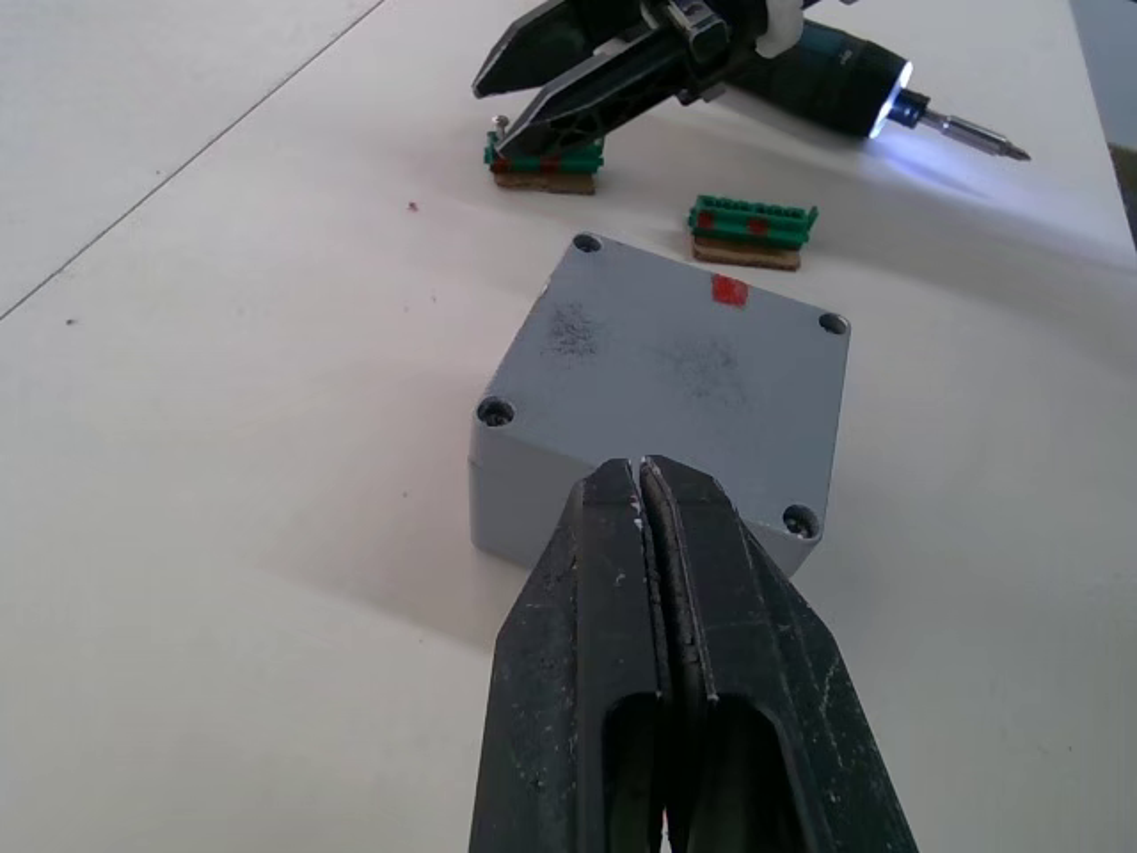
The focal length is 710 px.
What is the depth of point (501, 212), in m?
0.241
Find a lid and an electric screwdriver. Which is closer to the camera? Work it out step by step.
Lid: at (704, 356), depth: about 15.1 cm
Electric screwdriver: at (835, 82), depth: about 29.1 cm
Depths: 15.1 < 29.1
Closer to the camera: lid
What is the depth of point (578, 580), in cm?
6.6
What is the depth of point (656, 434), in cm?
13.7
